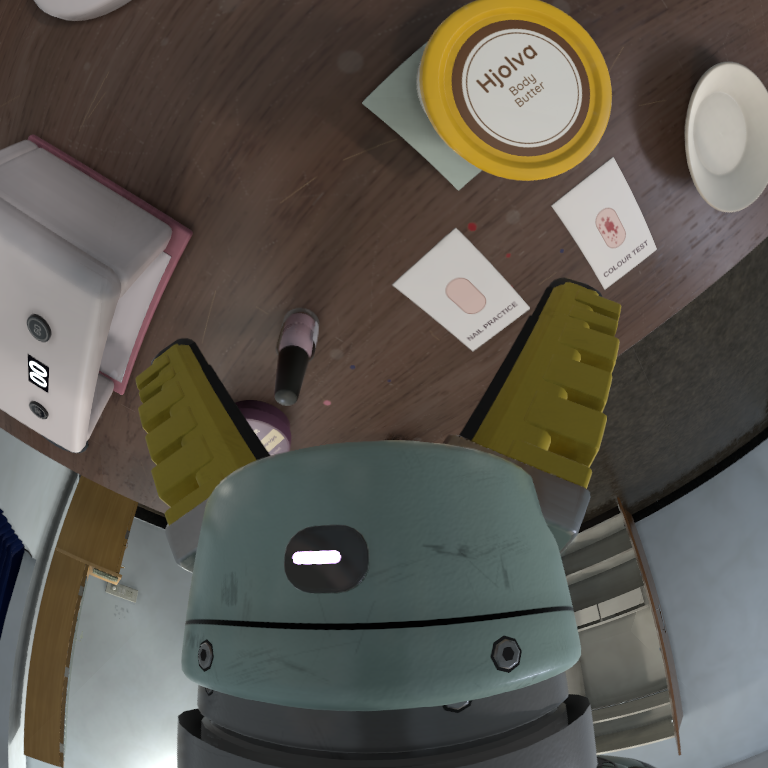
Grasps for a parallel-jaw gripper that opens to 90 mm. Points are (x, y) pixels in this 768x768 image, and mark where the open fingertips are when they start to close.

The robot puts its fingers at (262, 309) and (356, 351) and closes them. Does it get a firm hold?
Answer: No

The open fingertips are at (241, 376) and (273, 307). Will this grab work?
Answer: No

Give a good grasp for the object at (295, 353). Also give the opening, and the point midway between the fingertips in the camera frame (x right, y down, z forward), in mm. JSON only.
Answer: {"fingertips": [[269, 349], [316, 367]], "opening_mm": 31, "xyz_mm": [-55, -15, 215]}

